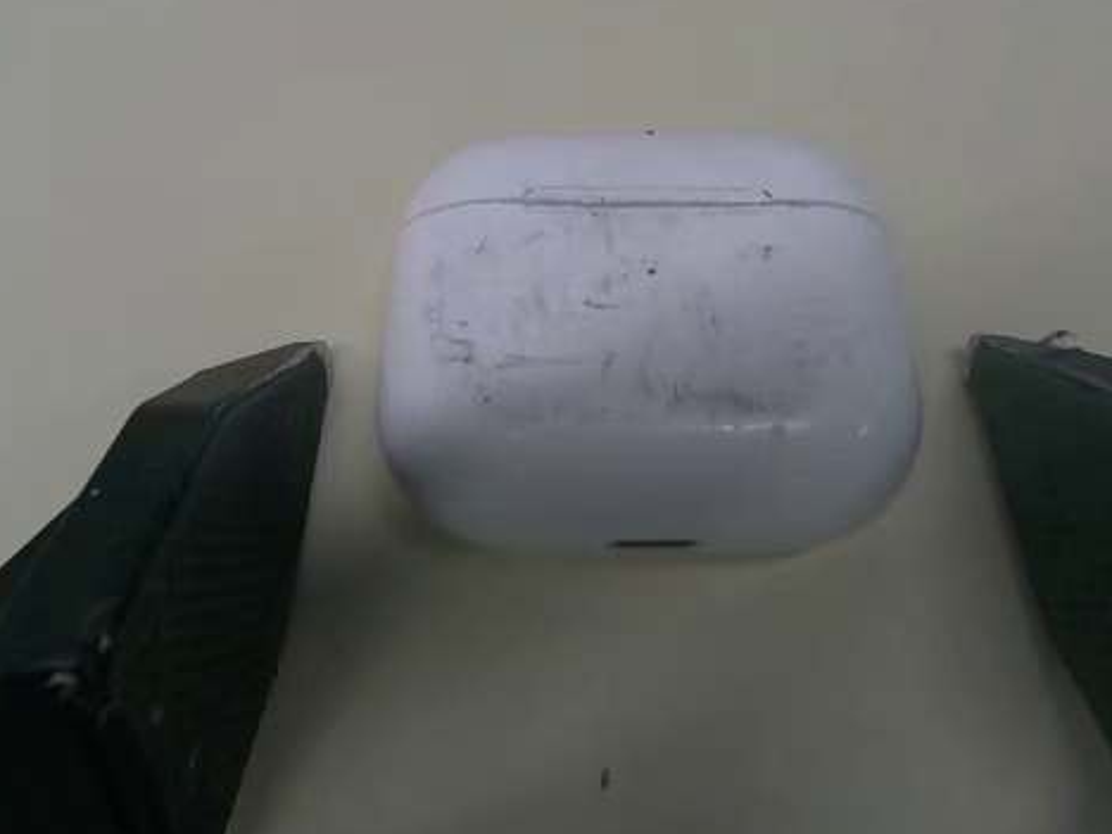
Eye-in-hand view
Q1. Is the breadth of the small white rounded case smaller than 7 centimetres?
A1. yep

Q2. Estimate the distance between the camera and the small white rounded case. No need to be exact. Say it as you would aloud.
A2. eight centimetres

